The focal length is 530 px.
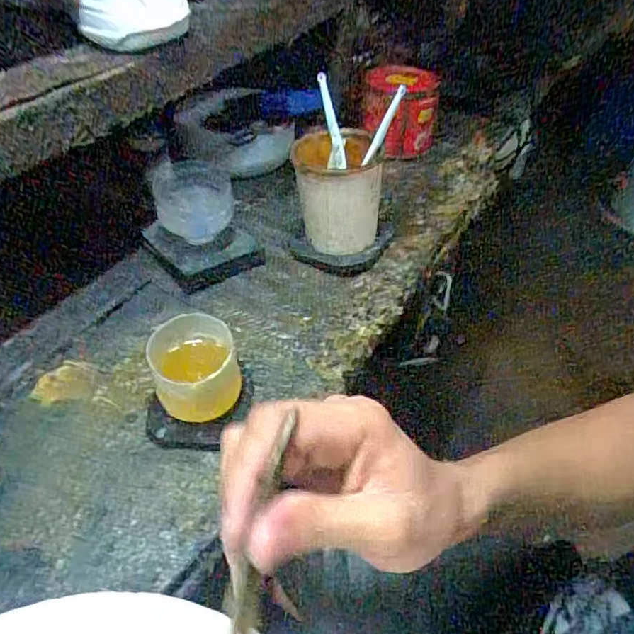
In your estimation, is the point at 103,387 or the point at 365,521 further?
the point at 103,387

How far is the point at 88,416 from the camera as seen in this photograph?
45.0cm

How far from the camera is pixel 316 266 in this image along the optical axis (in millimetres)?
576

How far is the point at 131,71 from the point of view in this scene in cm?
44.6

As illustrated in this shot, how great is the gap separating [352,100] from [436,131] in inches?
5.09

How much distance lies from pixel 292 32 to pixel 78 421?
453mm

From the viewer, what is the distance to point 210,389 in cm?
39.3

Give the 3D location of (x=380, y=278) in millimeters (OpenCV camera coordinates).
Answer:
(67, -41, 559)

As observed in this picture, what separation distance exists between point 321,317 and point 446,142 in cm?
40.7

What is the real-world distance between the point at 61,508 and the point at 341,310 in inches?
11.57

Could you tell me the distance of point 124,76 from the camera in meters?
0.440

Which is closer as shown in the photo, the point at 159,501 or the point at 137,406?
the point at 159,501

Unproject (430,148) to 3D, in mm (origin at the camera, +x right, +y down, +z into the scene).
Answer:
(168, -248, 789)

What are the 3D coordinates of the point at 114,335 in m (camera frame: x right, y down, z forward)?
(-0.191, 0.018, 0.505)

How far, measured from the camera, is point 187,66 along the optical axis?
1.661 feet

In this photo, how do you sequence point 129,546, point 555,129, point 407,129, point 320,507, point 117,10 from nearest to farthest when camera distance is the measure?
point 320,507, point 129,546, point 117,10, point 555,129, point 407,129

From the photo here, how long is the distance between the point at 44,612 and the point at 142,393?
259mm

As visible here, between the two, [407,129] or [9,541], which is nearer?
[9,541]

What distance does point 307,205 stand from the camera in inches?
21.23

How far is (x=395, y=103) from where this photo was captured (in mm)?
513

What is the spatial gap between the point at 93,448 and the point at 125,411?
0.125 feet

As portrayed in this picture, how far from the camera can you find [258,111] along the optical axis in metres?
0.589

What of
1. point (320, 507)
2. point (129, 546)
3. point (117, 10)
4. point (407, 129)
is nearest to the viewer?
point (320, 507)
